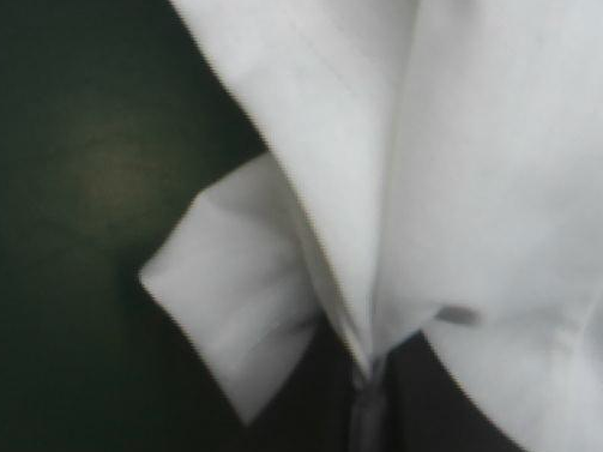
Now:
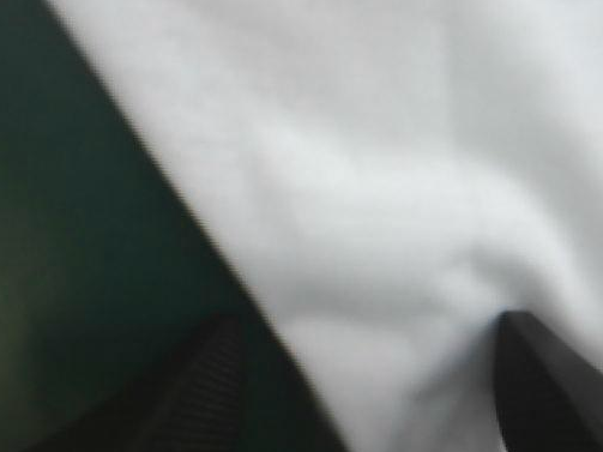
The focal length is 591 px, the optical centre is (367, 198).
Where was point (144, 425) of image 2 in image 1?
on the gripper
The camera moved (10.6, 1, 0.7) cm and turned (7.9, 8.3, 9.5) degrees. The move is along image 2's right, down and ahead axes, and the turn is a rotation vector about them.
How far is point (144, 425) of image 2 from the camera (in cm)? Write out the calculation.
Same point in image 1: it moves with the camera, so can't triangulate
Depth by eye ≈ 7.7 cm
